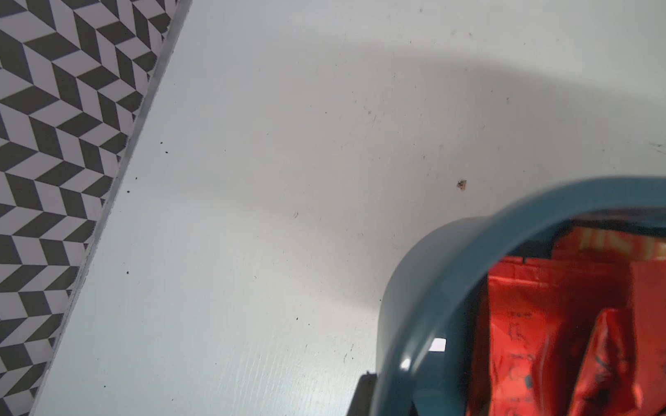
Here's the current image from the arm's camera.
1. What's the camera's distance to pixel (443, 45)?
roughly 285 millimetres
2. Distance of pixel (35, 195) relative to pixel (329, 350)?
roughly 297 millimetres
3. Pixel (96, 205) and pixel (98, 88): distance?
roughly 109 millimetres
4. Estimate the distance between the camera and pixel (35, 195).
roughly 274 millimetres
5. Estimate the distance between the camera and pixel (329, 350).
roughly 253 millimetres
6. Tell me which of pixel (185, 87) and pixel (375, 186) sits nearer to the lens.
pixel (375, 186)
7. How far away from the viewer does pixel (96, 205) sit?
roughly 306 millimetres
